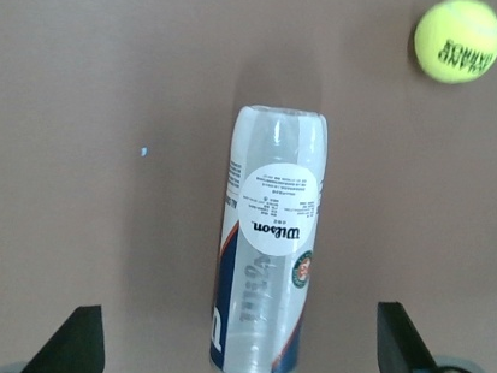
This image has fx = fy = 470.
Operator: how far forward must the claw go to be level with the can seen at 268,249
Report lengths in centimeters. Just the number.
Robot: 17.5
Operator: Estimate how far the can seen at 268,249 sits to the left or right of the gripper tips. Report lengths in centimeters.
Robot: right by 1.1
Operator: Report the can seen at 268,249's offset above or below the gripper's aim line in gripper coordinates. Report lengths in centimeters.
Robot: down by 4.0
